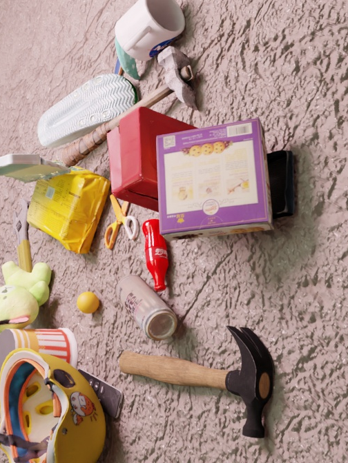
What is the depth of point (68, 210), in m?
1.25
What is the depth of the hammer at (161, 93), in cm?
113.3
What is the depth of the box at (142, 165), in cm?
95.4
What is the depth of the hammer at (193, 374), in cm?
90.8
